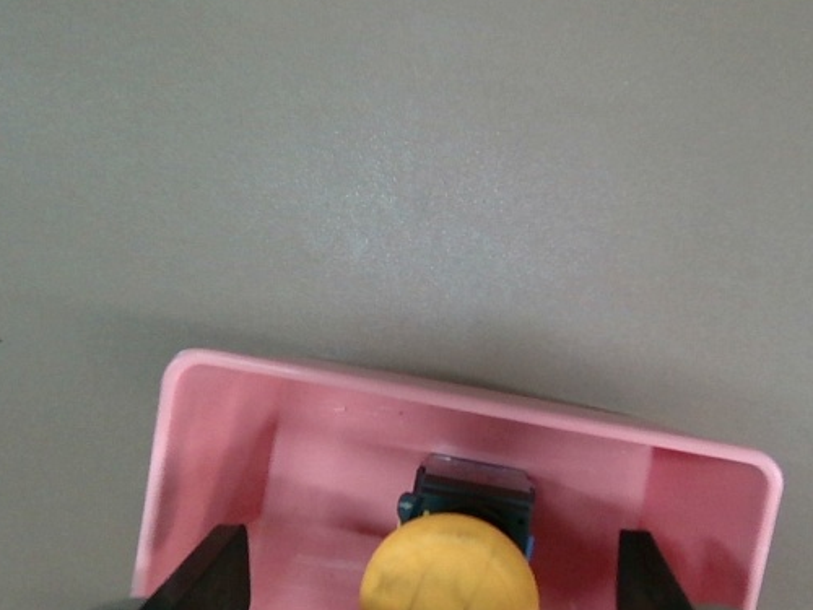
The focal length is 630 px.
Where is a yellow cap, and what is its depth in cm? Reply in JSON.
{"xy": [449, 591], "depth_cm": 13.2}
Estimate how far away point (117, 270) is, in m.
0.209
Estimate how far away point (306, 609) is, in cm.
21.4
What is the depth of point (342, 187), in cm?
21.0
